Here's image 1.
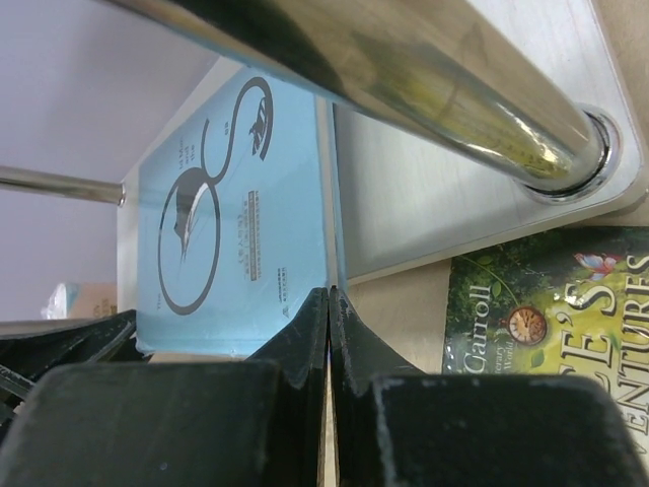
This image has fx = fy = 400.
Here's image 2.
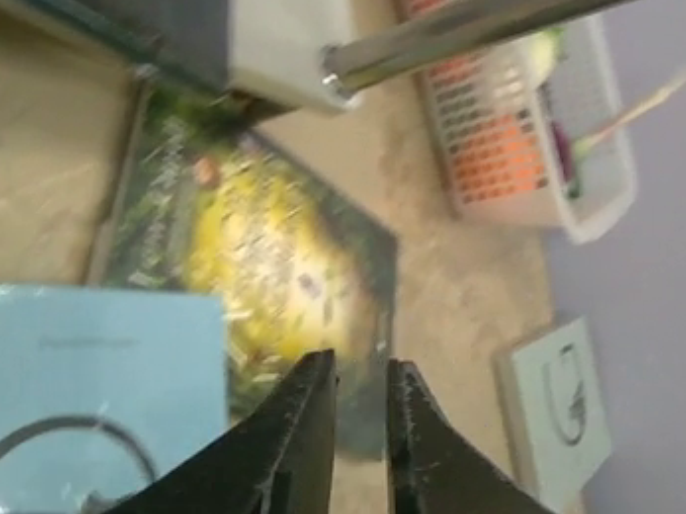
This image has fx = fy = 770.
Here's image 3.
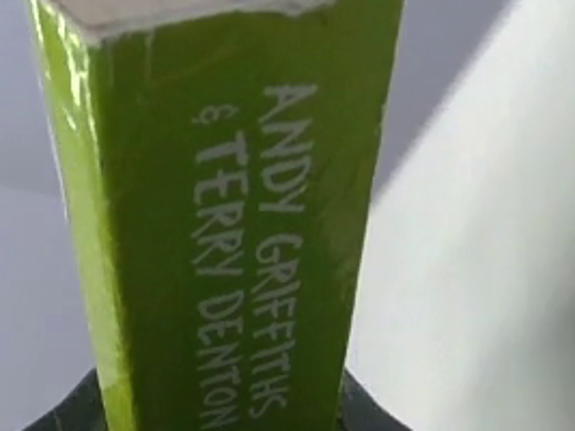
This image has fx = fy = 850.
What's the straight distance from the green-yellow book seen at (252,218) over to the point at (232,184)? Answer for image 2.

about 0.8 in

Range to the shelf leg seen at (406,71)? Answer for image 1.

about 2.3 in

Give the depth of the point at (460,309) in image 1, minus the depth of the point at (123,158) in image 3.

5.7 in

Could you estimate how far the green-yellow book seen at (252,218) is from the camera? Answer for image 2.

about 15.7 in

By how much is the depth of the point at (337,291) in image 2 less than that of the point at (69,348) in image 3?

9.7 in

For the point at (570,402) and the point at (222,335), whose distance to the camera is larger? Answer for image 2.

the point at (570,402)

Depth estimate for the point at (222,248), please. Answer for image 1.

about 8.1 in

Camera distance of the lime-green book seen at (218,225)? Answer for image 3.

about 2.5 in

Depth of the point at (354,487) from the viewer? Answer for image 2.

about 18.0 in

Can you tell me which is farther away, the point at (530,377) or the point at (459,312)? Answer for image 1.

the point at (459,312)

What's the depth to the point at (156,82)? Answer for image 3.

about 2.1 in

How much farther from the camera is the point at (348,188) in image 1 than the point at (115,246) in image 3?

5.3 in

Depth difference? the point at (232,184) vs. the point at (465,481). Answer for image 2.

about 12.1 in

